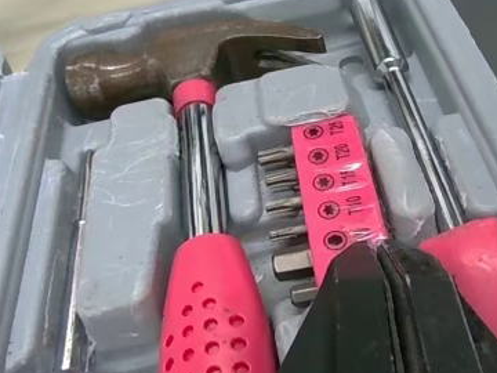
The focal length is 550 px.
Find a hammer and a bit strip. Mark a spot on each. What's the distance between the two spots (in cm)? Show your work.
Hammer: pixel (195, 82), depth ≈ 13.6 cm
Bit strip: pixel (332, 170), depth ≈ 11.2 cm
Difference in the image plane ≈ 4.2 cm
Depth difference = 13.6 - 11.2 = 2.4 cm
Distance = sqrt(difference in the image plane^2 + depth difference^2) = sqrt(4.2^2 + 2.4^2) = 4.8 cm
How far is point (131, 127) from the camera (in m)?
0.128
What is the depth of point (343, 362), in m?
0.064
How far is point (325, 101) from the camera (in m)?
0.127
